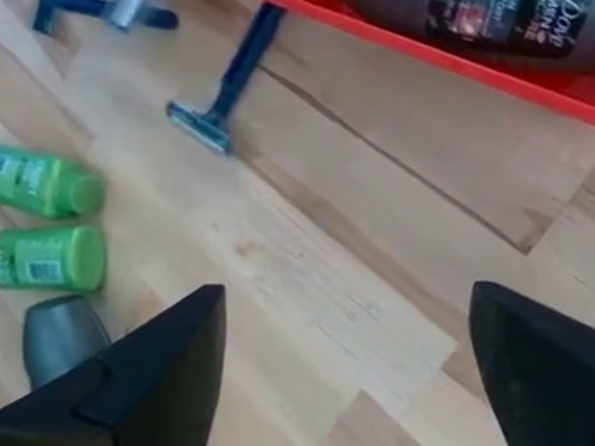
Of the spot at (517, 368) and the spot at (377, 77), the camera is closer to the spot at (517, 368).
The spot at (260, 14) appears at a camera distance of eleven inches.
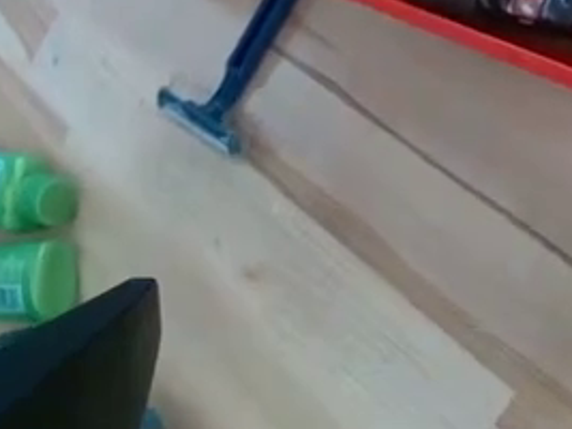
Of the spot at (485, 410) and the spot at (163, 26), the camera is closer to the spot at (485, 410).
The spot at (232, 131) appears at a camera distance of eleven inches.
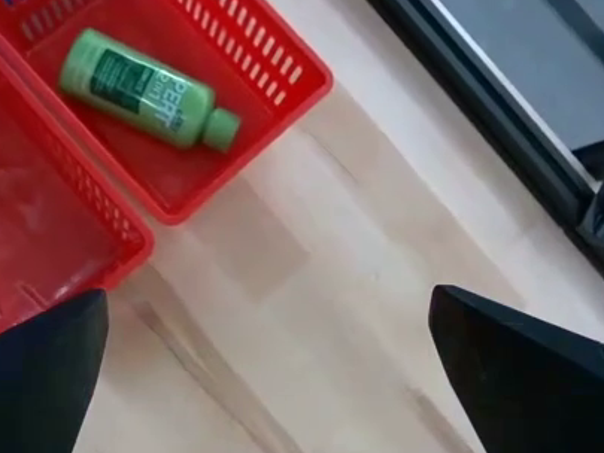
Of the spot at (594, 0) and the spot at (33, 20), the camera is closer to the spot at (33, 20).
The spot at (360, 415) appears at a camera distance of eleven inches.
